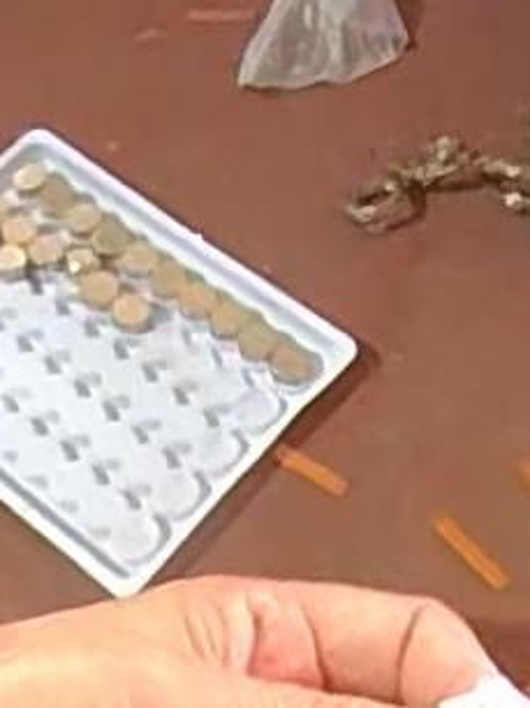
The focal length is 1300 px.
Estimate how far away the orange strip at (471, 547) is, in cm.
33.7
